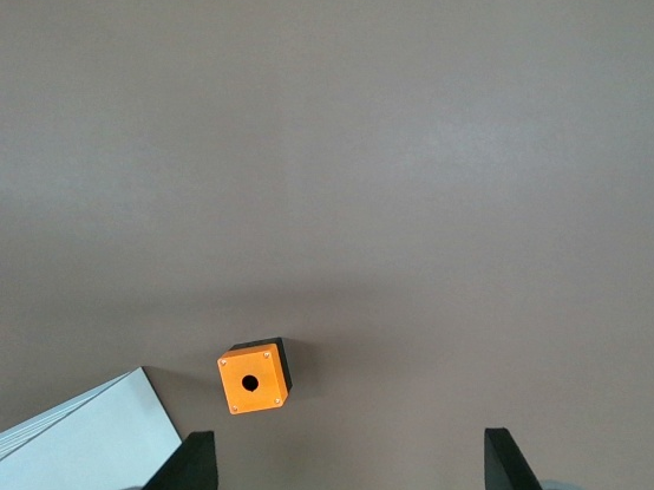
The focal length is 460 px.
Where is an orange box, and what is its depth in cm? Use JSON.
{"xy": [255, 377], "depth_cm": 59.6}
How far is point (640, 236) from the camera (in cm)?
61.1
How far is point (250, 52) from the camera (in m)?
0.589
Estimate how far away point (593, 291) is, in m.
0.624
